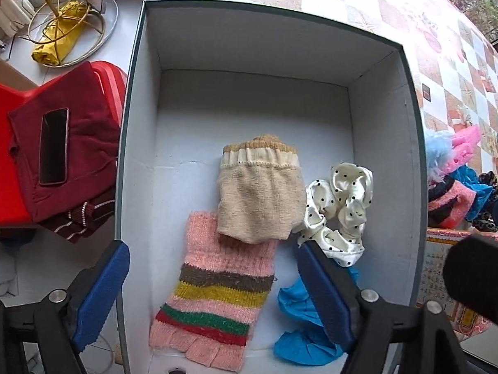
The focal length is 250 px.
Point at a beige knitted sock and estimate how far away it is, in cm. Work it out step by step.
Pixel: (259, 199)
Edge pixels: (218, 189), (305, 189)
Size in pixels = 305 - 218 = 87 px
Real size ~ 6.5 cm
Distance from the camera = focal length * real size / size in pixels = 250 * 6.5 / 87 = 18.7 cm
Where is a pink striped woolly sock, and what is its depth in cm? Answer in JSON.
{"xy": [219, 292], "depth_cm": 19.4}
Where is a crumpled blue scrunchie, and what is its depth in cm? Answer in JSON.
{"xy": [302, 333], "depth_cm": 19.7}
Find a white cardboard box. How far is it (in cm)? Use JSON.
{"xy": [252, 57], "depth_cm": 20.2}
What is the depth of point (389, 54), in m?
0.159
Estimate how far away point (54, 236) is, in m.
0.738
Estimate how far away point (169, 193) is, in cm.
21.7
